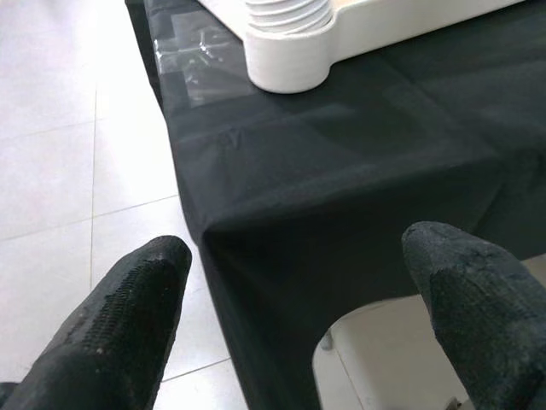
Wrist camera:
What's the depth to the black cloth at pixel [340, 163]?
1. 1.8 inches
2. 3.8 inches
3. 16.2 inches
4. 7.8 inches
4. 7.8 inches
distance camera pixel [213, 41]
1. 8.1 inches
2. 5.5 inches
3. 3.7 inches
4. 11.8 inches
4. 11.8 inches
how much behind pixel [454, 322] is pixel [345, 19]
1. 2.9 inches
2. 6.3 inches
2. 6.3 inches
How far is pixel [250, 87] beyond pixel [357, 196] as seen from the camera?
1. 10.4 inches
2. 5.1 inches
3. 2.5 inches
4. 1.2 inches
3. 2.5 inches
Tell me the distance between the camera and pixel [450, 127].
1. 8.3 inches
2. 3.9 inches
1. 8.3 inches
What's the depth to pixel [248, 170]?
1. 14.5 inches
2. 2.3 inches
3. 7.8 inches
4. 4.2 inches
3. 7.8 inches
